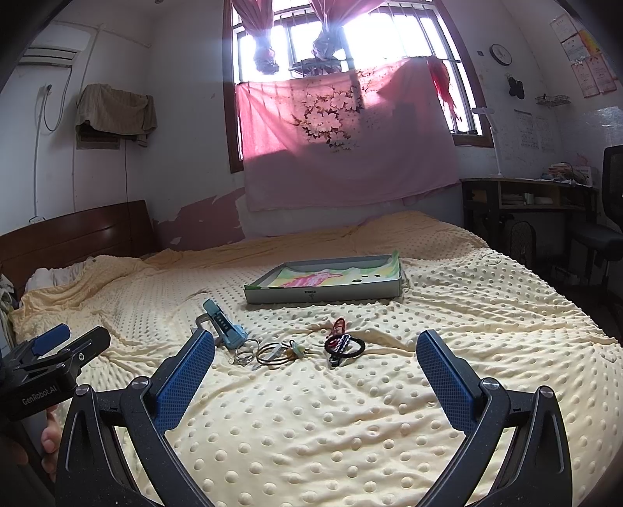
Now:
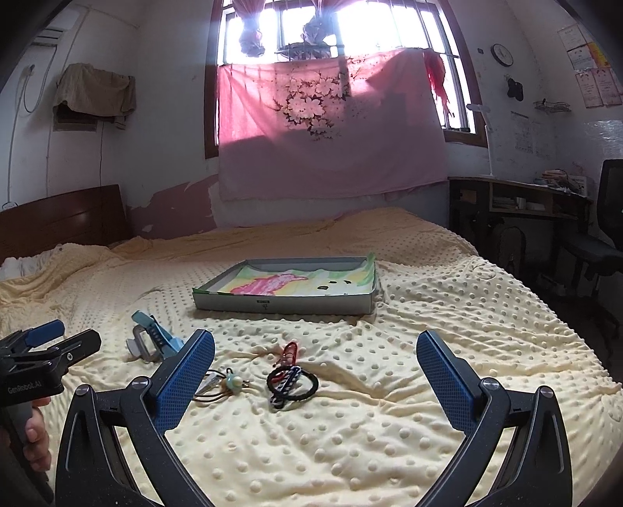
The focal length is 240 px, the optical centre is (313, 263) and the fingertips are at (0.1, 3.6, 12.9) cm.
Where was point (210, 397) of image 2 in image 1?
[279, 361]
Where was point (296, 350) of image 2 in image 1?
[344, 323]
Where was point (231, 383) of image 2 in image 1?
[297, 349]
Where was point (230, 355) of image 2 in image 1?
[289, 332]
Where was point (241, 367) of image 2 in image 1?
[300, 340]
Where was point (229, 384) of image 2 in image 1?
[295, 350]
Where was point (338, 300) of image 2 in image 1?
[372, 286]
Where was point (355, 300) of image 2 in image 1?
[386, 285]
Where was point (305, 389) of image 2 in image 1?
[355, 350]
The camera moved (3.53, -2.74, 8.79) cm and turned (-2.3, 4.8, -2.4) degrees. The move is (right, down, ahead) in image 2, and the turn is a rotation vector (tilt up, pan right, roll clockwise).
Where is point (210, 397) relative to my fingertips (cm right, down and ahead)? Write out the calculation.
In image 1: (279, 361)
Lens distortion: too large to triangulate
Depth ≈ 21.5 cm
Right of the camera ≈ -11.3 cm
Down from the camera ≈ 14.8 cm
From the fingertips = (right, down, depth) - fingertips = (-11.3, 14.8, 21.5) - (0.1, 3.6, 12.9) = (-11.4, 11.2, 8.6) cm
Between the fingers? no
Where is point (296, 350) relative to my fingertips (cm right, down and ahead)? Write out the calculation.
In image 1: (344, 323)
Lens distortion: small
Corrected for the turn = (344, 323) rotated by (2.3, -4.8, 2.4) degrees = (321, 313)
Shift in y = 313 - 350 = -37 px
Pixels from centre = 313 - 263 = 50 px
Depth = (focal length * move down - pixels from centre * move ahead) / shift = (240 * (-2.74) - 50 * 8.79) / (-37) = (-657.6 - 439.5) / (-37) = -1097.1 / (-37) = 29.7 cm
Right of the camera ≈ -2.2 cm
Down from the camera ≈ 11.3 cm
From the fingertips = (right, down, depth) - fingertips = (-2.2, 11.3, 29.7) - (0.1, 3.6, 12.9) = (-2.3, 7.7, 16.8) cm
Between the fingers? no
